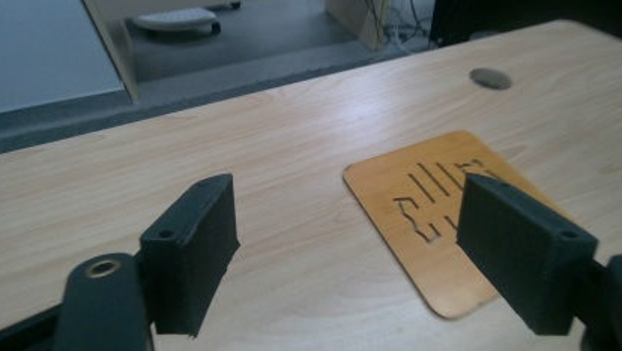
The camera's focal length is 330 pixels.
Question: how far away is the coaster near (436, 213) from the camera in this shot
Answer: 248 mm

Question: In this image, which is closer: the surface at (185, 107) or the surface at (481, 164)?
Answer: The surface at (481, 164)

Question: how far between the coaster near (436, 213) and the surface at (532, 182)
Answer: 99 mm

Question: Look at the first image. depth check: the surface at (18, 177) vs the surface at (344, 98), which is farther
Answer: The surface at (344, 98)

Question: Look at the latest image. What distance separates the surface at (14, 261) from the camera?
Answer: 222 mm

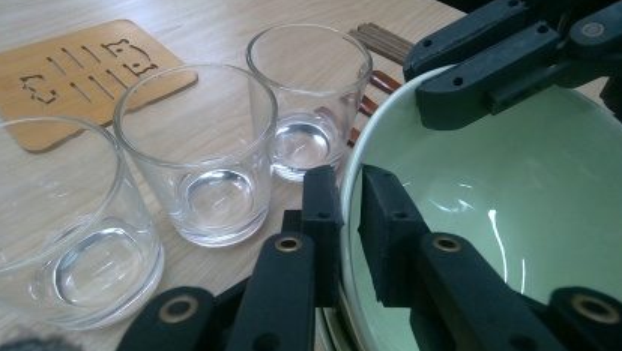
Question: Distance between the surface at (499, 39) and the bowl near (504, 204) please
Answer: 91 mm

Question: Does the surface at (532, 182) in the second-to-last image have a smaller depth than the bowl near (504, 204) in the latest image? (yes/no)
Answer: No

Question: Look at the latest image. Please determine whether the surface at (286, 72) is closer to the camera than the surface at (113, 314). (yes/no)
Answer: No

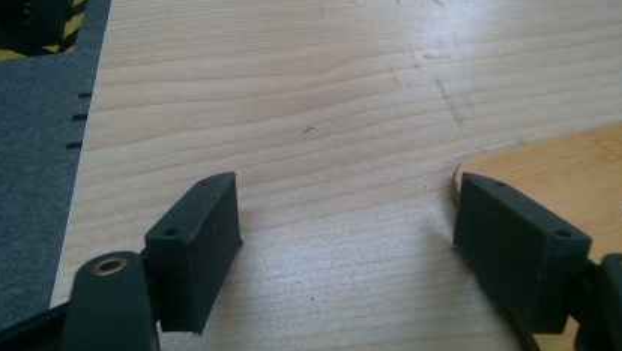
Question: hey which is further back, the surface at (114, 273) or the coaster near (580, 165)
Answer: The coaster near (580, 165)

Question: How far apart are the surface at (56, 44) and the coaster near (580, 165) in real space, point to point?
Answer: 1445 mm

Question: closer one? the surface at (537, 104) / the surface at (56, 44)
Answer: The surface at (537, 104)

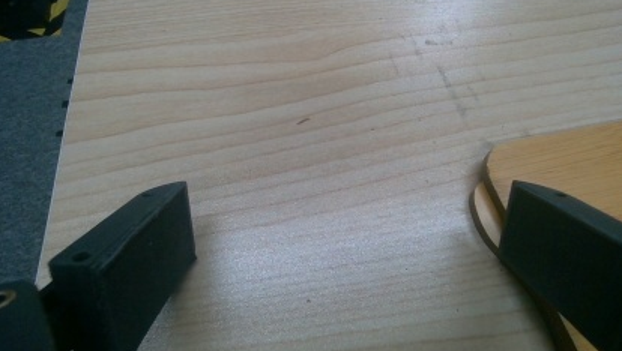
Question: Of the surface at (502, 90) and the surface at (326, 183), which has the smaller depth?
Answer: The surface at (326, 183)

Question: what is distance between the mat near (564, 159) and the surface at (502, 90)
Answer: 38 mm

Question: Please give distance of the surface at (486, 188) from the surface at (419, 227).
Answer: 26 mm

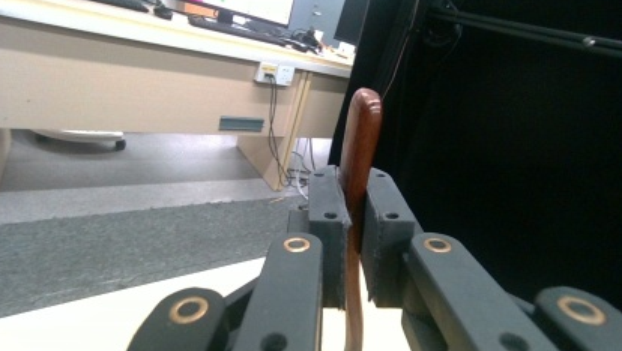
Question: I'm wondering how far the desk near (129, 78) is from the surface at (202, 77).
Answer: 251 mm

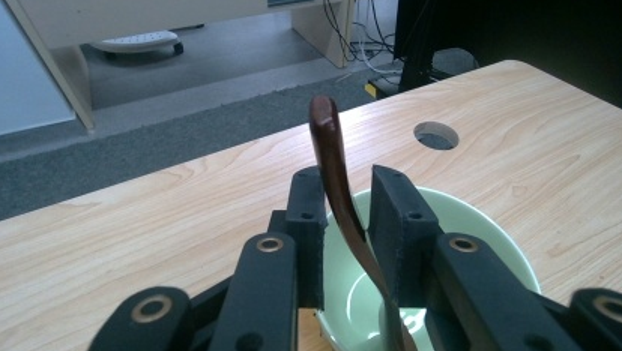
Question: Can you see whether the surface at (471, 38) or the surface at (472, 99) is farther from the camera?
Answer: The surface at (471, 38)

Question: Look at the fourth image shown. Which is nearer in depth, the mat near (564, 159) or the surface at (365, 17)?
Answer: The mat near (564, 159)

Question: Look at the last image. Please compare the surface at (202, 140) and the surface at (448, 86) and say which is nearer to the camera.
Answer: The surface at (448, 86)

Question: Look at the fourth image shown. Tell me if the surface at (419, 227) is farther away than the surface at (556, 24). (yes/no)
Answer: No

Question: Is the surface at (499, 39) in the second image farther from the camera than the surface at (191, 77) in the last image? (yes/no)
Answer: No

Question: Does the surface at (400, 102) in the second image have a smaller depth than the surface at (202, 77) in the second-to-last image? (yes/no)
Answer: Yes

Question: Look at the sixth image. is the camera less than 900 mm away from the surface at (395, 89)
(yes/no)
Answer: No

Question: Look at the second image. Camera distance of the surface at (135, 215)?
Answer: 144 mm

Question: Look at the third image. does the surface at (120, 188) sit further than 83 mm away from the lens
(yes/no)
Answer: Yes

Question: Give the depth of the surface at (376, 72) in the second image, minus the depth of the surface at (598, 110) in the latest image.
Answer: -79 mm

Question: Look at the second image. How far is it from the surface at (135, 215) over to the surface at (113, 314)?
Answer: 60 mm

